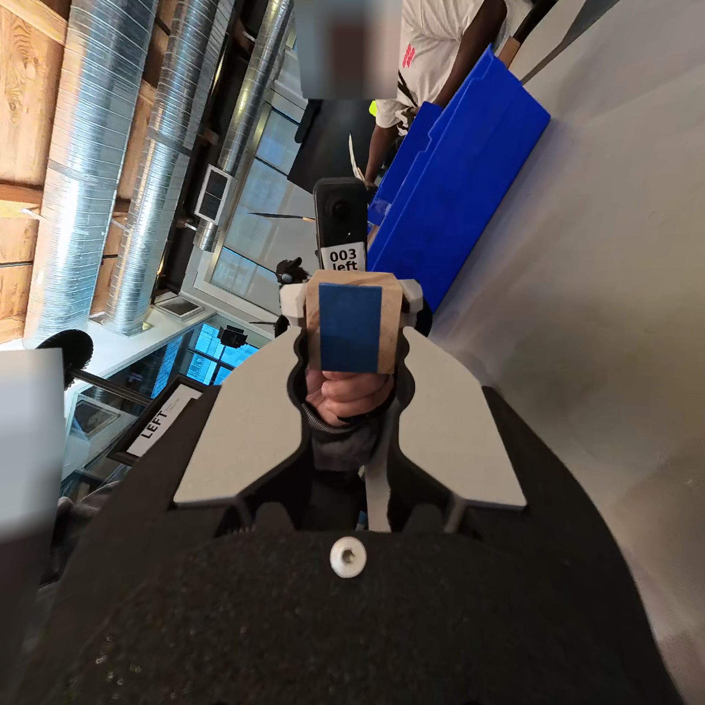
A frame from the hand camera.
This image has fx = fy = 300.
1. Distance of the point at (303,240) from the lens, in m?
4.93 metres
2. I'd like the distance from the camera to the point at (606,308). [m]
0.17 metres
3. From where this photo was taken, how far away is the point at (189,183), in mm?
4092 millimetres
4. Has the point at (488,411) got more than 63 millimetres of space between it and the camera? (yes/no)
Yes
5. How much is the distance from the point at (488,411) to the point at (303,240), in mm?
5267 millimetres
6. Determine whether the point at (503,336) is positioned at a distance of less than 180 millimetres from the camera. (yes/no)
No
